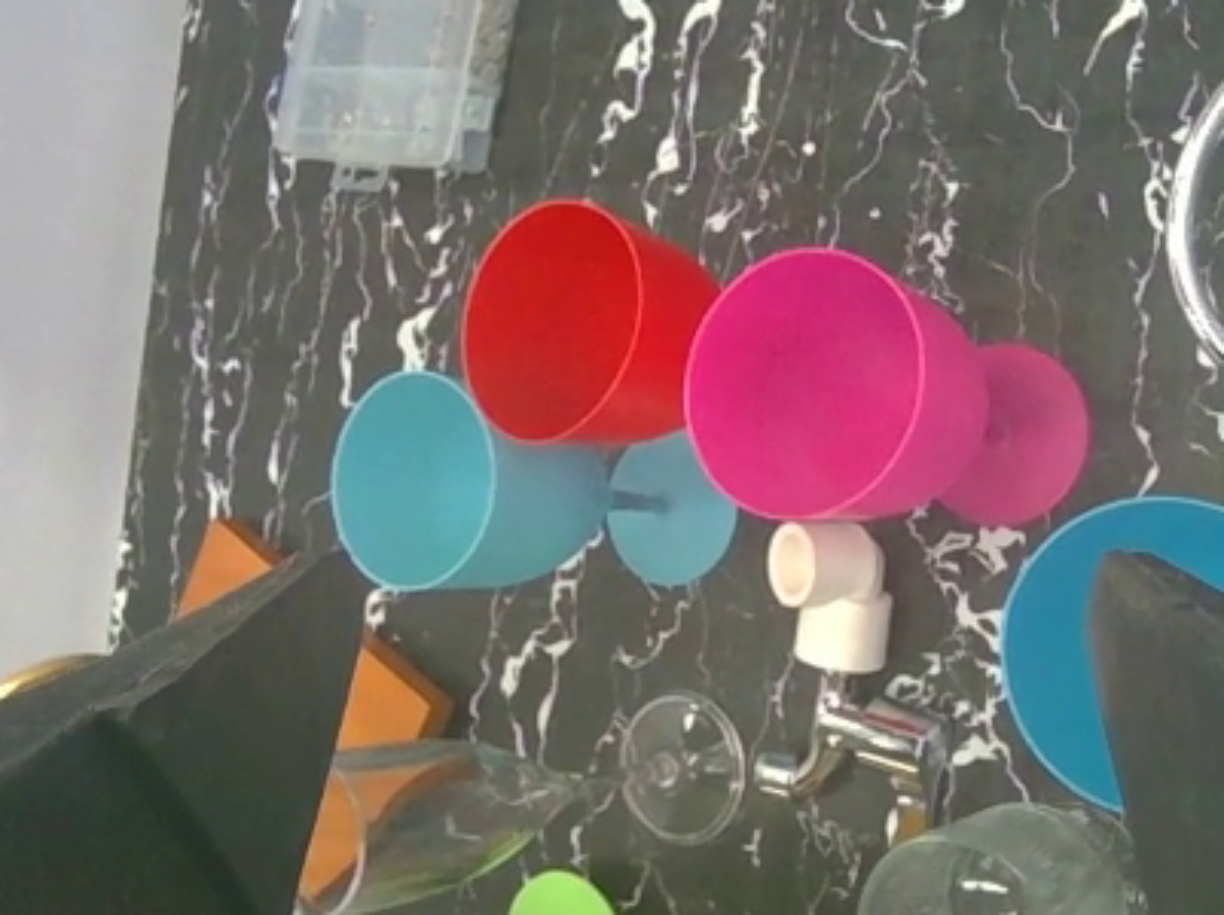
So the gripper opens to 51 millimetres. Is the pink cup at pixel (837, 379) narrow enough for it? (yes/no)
no
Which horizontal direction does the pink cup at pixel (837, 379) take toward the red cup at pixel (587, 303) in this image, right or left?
left
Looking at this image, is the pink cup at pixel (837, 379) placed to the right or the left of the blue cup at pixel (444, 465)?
right
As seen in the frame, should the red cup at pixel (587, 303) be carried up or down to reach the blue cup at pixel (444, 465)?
down
